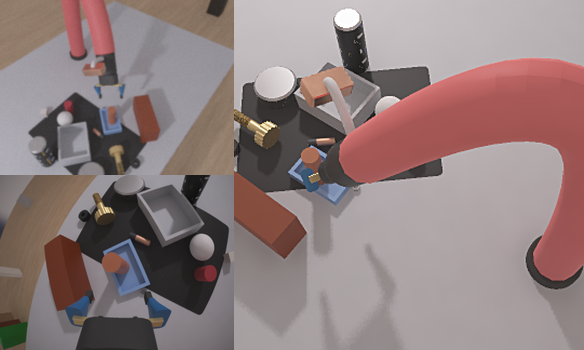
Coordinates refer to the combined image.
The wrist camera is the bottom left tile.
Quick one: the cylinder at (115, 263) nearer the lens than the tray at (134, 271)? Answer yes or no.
yes

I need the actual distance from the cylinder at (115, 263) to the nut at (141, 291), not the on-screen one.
Straight line: 103mm.

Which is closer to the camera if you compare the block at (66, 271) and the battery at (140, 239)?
The block is in front.

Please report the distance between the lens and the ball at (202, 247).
Roughly 164mm from the viewpoint.

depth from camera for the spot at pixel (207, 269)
It's roughly 158mm from the lens.

